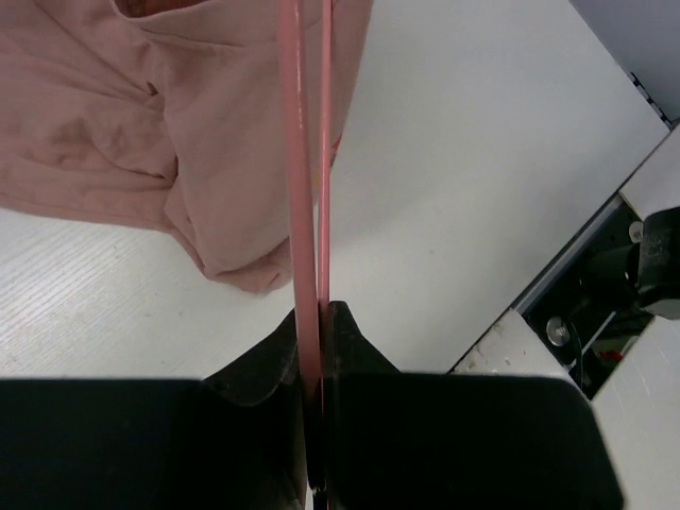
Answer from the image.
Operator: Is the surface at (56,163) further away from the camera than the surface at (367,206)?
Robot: No
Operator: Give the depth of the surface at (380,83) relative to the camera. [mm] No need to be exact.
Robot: 422 mm
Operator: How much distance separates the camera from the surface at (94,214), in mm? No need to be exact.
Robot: 329 mm
